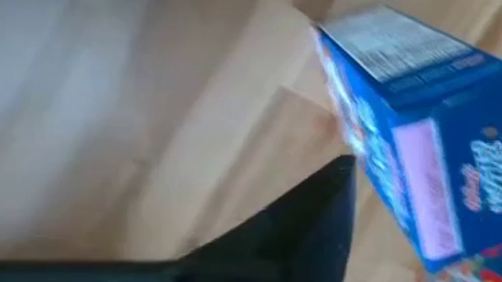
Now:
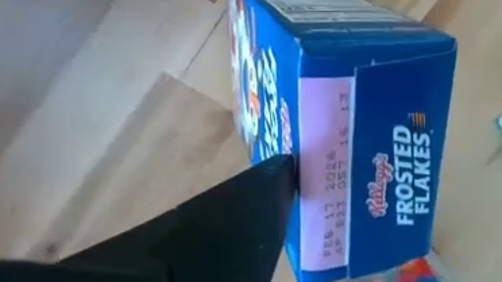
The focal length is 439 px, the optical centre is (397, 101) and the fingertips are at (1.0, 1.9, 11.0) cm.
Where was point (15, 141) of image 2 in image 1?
[165, 155]
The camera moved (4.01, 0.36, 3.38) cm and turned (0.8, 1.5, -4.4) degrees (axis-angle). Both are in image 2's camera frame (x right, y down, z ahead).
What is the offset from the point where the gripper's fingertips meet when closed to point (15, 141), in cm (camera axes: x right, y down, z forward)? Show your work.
In image 1: (165, 155)
Lens distortion: small
Corrected for the turn = (165, 155) rotated by (-0.8, -1.5, 4.4) degrees = (146, 143)
Disparity in x = 146 - 15 = 131 px
Pixels from centre = 146 - 397 = -251 px
Depth = (focal length × move right - pixels from centre × move ahead) / disparity = (439 × 4.01 - (-251) × 3.38) / 131 = (1760.39 - (-848.38)) / 131 = 2608.77 / 131 = 19.9 cm
Right of the camera ≈ -17.5 cm
Down from the camera ≈ 1.8 cm
Offset = (right, down, depth) - fingertips = (-17.5, 1.8, 19.9) - (1.0, 1.9, 11.0) = (-18.5, -0.1, 8.9) cm
Between the fingers? no
